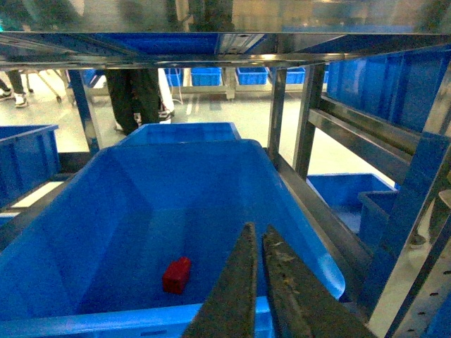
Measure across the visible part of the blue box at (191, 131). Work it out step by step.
Physical size ≈ 34.9 cm
Opposite edges: (129, 135), (236, 129)
Apparent size = √((236 − 129)² + (135 − 129)²) = 107 px
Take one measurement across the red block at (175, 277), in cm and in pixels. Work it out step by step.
Physical size ≈ 5.1 cm
Opposite edges: (173, 293), (178, 260)
Apparent size = √((178 − 173)² + (293 − 260)²) = 33 px
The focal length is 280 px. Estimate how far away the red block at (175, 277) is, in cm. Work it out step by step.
Depth = focal length × physical size / apparent size = 280 × 5.1 / 33 = 43.3 cm
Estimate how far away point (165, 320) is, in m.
0.22
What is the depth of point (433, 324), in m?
0.48
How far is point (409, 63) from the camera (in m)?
0.56
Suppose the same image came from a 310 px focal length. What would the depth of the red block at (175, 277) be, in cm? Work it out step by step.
Depth = focal length × physical size / apparent size = 310 × 5.1 / 33 = 47.9 cm
